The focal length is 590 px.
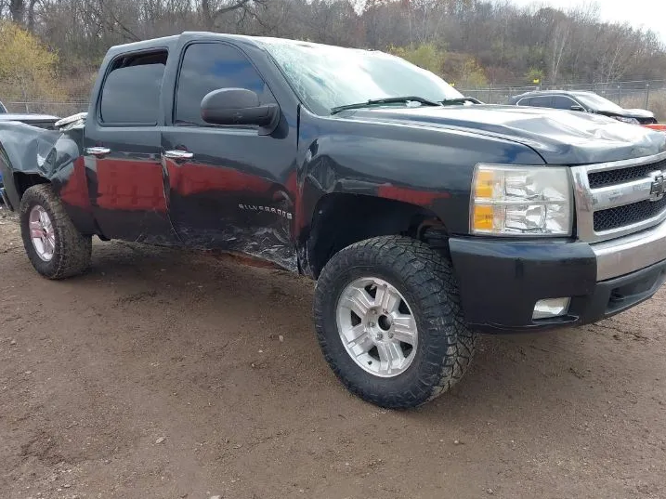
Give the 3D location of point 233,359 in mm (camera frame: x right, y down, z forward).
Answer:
(-629, 695, 3767)

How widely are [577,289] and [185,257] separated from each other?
442 cm

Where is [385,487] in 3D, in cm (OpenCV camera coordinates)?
(22, 100, 249)

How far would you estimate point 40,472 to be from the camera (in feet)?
8.72

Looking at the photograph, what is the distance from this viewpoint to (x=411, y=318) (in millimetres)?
2915

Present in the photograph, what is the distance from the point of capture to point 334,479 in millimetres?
2562

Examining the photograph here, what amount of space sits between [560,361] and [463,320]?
1.18 m

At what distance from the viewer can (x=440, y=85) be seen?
439cm

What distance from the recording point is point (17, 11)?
5191 centimetres

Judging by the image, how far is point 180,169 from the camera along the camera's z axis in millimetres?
3917

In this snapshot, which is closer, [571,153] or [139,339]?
[571,153]

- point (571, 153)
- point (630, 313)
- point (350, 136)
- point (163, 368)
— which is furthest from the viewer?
point (630, 313)

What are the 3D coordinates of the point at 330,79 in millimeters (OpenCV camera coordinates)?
(-17, -1053, 3657)

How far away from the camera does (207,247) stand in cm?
404

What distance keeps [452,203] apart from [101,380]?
2300mm

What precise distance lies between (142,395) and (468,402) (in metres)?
1.80

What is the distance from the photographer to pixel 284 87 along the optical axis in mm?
3441

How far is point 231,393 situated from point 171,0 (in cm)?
6184

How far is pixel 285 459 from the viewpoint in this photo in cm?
271

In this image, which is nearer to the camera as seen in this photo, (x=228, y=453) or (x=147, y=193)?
(x=228, y=453)

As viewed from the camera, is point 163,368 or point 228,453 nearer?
point 228,453

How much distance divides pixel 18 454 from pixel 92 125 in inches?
107

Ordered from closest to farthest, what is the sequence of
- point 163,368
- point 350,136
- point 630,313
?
point 350,136 → point 163,368 → point 630,313
